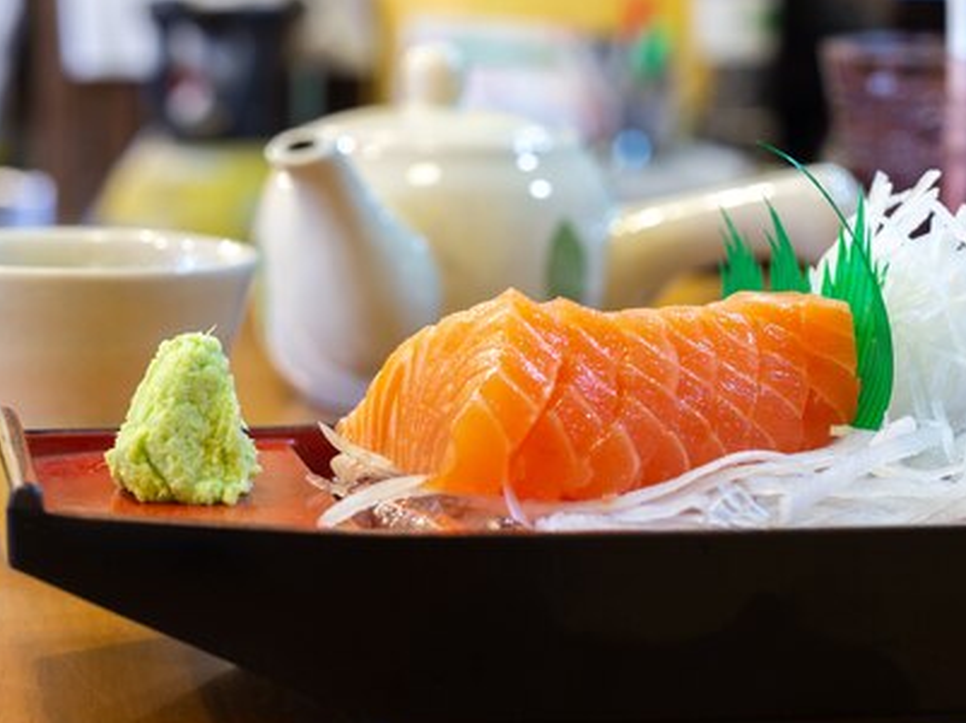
Input: Does the camera see the white ceramic teapot near (468, 225) at a greater distance than the green plastic leaf garnish near (834, 285)? Yes or no?
Output: yes
Input: Which of these is closer to the viewer: the point at (646, 567) or the white ceramic cup near (54, 319)?
Output: point at (646, 567)
Input: Tell me the distance from the camera to the point at (25, 328). In mm, please.
Output: 684
Input: So how far is the raw salmon fillet near (608, 391) from the green plastic leaf garnish near (834, 285) (mm)?
Output: 71
Input: Tell me how far it is between the white ceramic teapot near (468, 225) and the point at (56, 379). In mm, please.
Output: 161
Input: Compute the depth of the raw salmon fillet near (608, 391) in camera coordinates. In mm, please.
Output: 569
